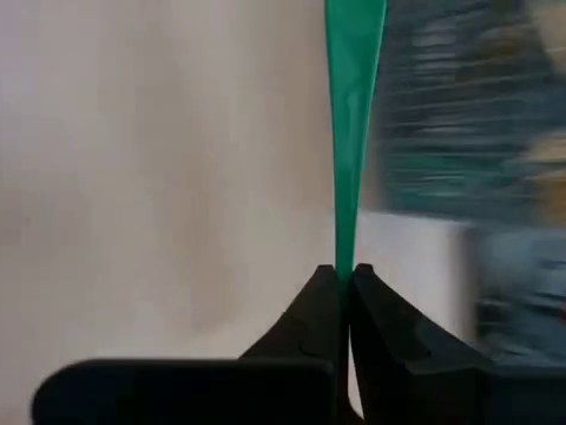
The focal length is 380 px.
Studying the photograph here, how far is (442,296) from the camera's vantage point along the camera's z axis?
430mm

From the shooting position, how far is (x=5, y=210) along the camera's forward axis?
167 mm

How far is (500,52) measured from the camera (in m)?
0.225

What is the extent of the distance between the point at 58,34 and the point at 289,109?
13.5 cm

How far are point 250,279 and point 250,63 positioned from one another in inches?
5.38

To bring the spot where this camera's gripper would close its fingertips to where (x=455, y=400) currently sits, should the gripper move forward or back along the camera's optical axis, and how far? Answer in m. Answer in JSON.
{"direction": "back", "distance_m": 0.066}

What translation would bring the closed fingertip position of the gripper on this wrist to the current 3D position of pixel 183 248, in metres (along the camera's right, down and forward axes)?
(-0.074, 0.001, 0.112)

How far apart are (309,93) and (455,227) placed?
266mm

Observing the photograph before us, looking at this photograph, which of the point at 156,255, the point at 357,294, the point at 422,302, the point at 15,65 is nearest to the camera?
the point at 357,294

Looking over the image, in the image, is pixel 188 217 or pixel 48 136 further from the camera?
pixel 188 217

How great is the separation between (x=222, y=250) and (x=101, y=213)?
7.2cm

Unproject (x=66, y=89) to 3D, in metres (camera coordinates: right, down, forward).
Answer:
(-0.097, -0.055, 0.176)

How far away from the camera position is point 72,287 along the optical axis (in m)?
0.186

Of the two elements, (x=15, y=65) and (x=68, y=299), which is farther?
(x=68, y=299)

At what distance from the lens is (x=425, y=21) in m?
0.257

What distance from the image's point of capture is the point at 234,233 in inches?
9.47

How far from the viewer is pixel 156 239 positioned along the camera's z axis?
21.0 cm

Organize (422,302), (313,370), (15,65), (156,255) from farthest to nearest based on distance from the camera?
1. (422,302)
2. (156,255)
3. (15,65)
4. (313,370)

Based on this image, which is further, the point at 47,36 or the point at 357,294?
the point at 47,36

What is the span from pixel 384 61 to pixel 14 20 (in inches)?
9.15

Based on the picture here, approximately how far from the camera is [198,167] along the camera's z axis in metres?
0.221

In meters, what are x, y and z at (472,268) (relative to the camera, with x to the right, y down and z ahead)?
(0.242, 0.071, 0.468)

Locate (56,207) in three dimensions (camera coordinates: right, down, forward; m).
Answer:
(-0.103, -0.002, 0.179)

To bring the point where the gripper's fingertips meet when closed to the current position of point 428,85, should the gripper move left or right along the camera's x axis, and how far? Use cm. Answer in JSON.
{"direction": "right", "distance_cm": 8.9}

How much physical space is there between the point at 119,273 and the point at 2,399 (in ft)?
0.230

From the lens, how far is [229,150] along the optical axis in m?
0.232

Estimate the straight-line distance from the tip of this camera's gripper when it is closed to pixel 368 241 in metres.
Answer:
0.228
